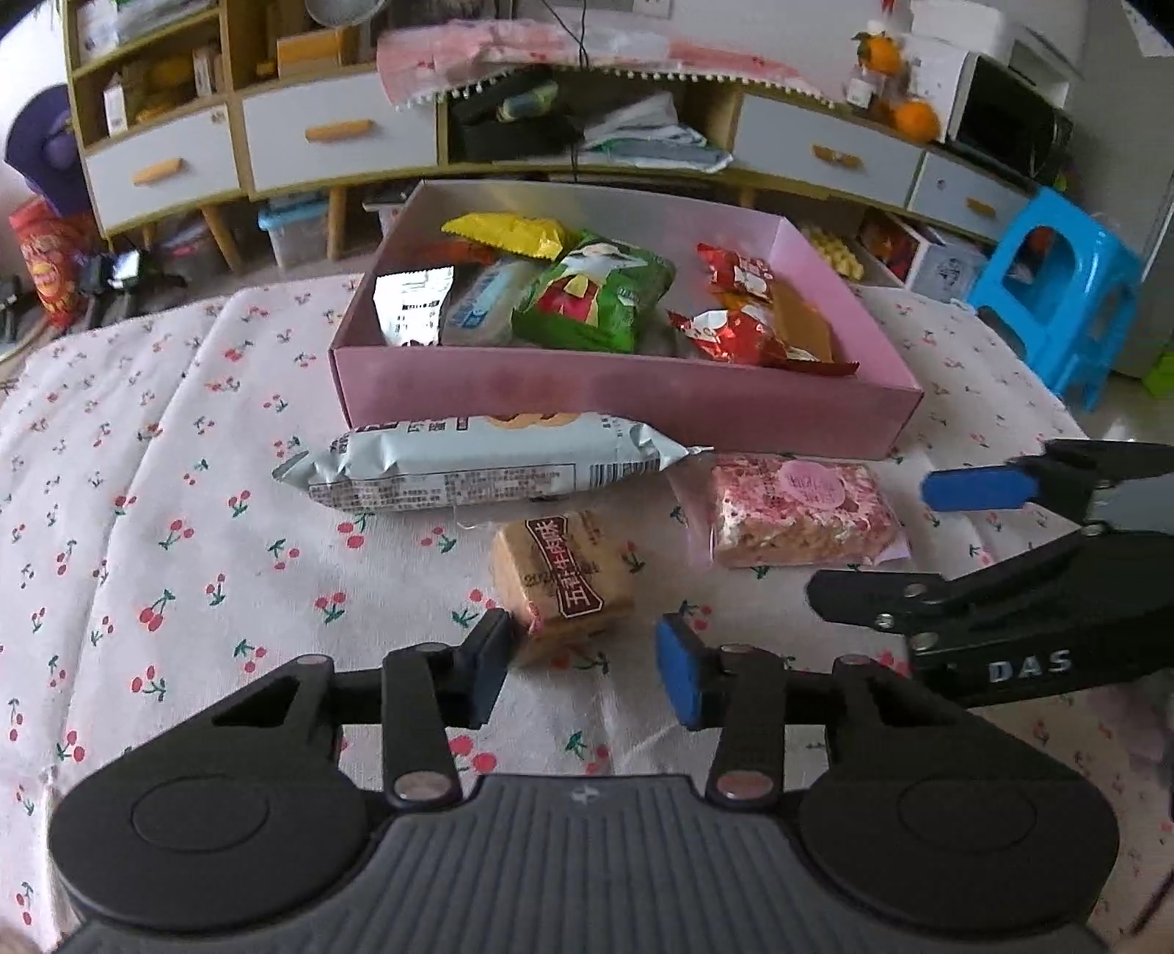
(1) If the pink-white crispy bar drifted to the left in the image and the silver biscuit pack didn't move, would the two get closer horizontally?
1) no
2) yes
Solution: 2
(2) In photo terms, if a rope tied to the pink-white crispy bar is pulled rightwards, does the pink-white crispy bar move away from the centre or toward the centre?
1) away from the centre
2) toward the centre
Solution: 1
